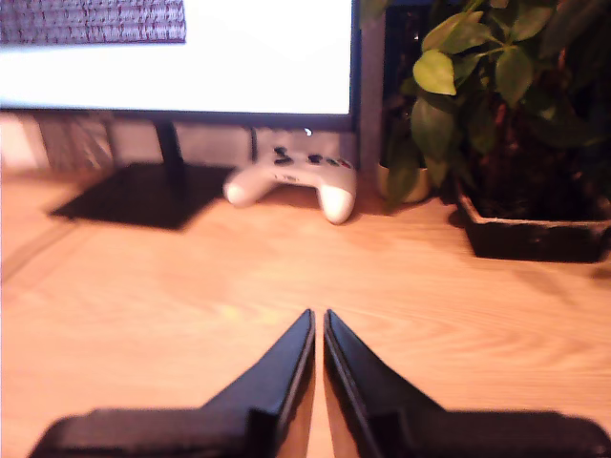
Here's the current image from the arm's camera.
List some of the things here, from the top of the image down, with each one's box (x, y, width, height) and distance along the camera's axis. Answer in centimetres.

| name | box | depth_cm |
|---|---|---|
| green potted plant | [410, 0, 201, 261] | 32.8 |
| black computer monitor | [0, 0, 360, 228] | 39.4 |
| white game controller | [223, 147, 133, 77] | 48.1 |

